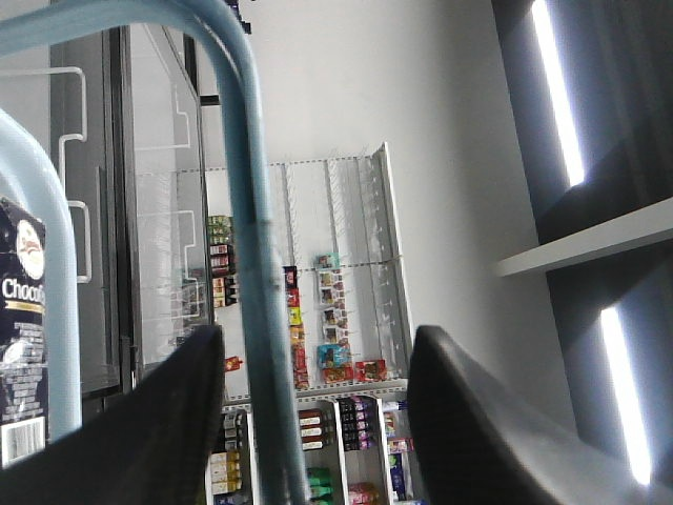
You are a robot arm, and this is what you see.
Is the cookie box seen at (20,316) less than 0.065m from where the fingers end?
No.
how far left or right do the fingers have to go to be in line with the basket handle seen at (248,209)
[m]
Left: 0.016m.
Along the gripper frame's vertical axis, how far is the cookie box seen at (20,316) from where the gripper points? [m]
Down: 0.025m.
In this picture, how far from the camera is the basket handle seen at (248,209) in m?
0.108m.
